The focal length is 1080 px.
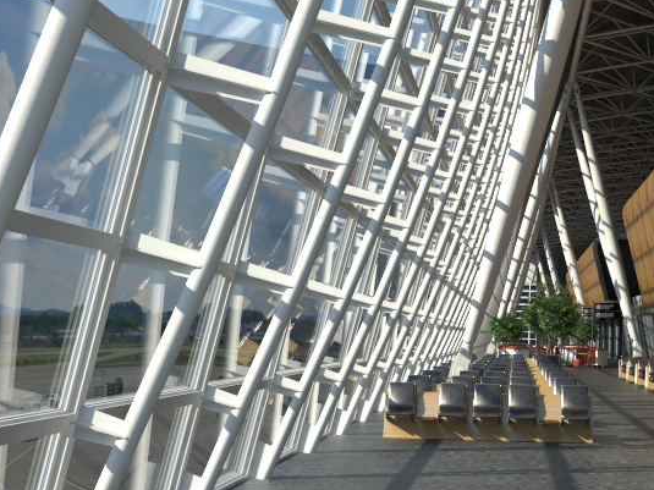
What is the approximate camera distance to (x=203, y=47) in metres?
7.45

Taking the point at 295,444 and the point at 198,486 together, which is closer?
the point at 198,486

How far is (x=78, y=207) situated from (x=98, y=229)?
356mm

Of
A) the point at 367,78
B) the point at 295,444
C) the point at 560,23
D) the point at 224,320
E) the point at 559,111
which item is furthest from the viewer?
the point at 559,111

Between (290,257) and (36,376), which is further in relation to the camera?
(290,257)

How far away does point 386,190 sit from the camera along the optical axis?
1183cm

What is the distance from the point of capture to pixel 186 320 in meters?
6.52

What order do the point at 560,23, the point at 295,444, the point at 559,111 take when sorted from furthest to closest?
the point at 559,111 > the point at 560,23 > the point at 295,444

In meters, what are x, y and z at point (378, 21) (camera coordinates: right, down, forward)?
(0.61, -2.62, 12.98)

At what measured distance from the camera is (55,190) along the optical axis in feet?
19.0

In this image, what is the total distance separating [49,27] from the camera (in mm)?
3880

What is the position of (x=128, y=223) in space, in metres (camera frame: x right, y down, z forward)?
(-1.20, -0.13, 6.69)

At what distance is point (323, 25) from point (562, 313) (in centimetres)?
4785

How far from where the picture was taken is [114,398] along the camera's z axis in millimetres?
7409

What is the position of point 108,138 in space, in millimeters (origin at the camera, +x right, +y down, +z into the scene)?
(-1241, -597, 6296)

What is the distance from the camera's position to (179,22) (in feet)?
22.0

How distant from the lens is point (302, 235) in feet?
39.0

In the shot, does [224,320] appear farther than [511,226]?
No

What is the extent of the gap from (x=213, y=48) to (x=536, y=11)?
855 inches

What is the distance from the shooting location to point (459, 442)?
631 inches

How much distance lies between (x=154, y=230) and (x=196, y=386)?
7.46ft

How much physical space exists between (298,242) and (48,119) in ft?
26.0

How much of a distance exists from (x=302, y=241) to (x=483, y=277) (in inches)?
501
